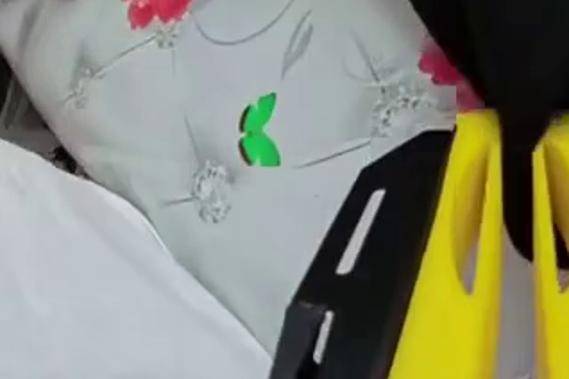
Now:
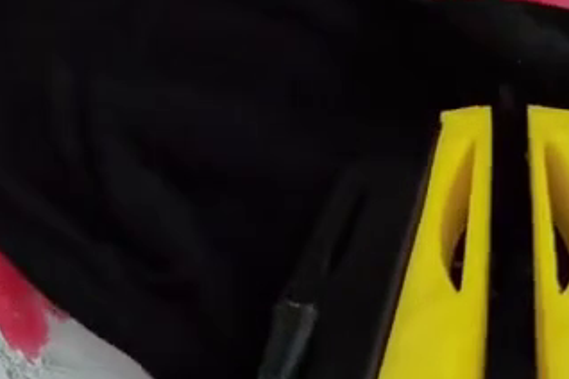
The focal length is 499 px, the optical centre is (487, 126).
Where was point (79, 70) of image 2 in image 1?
out of view
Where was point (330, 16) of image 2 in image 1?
out of view
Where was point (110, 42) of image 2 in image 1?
out of view
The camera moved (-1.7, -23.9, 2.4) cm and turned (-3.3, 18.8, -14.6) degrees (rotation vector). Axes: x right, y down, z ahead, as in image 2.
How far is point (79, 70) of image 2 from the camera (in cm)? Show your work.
In image 1: out of view, so can't triangulate
Depth: about 16.1 cm
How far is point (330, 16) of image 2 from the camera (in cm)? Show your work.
In image 1: out of view, so can't triangulate
Depth: about 16.6 cm
